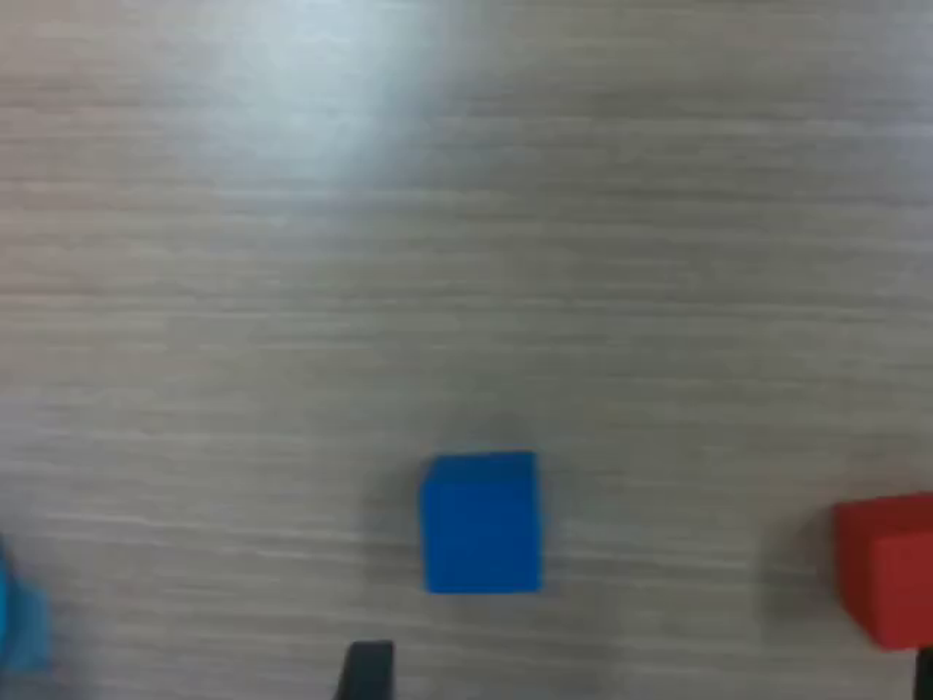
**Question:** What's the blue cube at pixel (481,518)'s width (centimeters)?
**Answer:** 2.6cm

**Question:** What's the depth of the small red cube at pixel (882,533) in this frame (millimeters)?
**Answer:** 191mm

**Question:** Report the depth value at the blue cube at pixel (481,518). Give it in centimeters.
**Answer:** 19.3cm

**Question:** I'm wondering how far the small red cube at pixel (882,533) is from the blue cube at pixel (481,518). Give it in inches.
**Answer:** 3.3in

